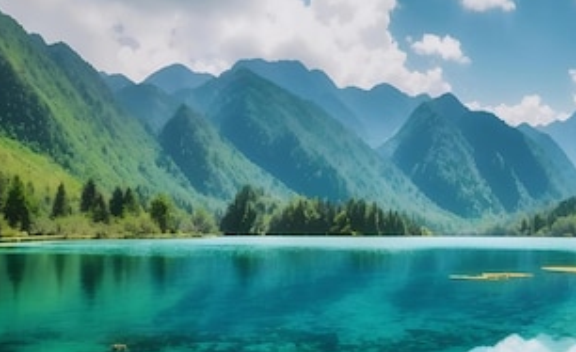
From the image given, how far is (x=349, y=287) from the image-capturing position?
7855 cm

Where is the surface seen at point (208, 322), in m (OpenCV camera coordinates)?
(-5.86, 11.21, 49.38)

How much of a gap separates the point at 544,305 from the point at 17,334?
139ft

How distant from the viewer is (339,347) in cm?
3856

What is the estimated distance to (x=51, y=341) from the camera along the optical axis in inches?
1649

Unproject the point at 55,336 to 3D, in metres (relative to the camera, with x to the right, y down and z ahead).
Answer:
(-14.74, 10.53, 43.97)

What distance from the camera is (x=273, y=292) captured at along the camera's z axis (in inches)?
2844

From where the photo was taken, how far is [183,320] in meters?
50.1

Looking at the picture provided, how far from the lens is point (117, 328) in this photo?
46.6 meters

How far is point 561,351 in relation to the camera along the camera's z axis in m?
34.4

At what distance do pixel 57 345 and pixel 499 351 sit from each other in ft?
86.6

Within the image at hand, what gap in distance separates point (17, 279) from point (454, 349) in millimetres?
60909

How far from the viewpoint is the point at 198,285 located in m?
79.1

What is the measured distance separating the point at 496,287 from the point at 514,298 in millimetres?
12502

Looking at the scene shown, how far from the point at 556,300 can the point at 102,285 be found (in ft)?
166

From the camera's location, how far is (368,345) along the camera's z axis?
39.0 metres

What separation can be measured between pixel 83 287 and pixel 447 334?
46.4m

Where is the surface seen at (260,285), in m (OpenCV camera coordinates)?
(-3.16, 13.75, 80.75)
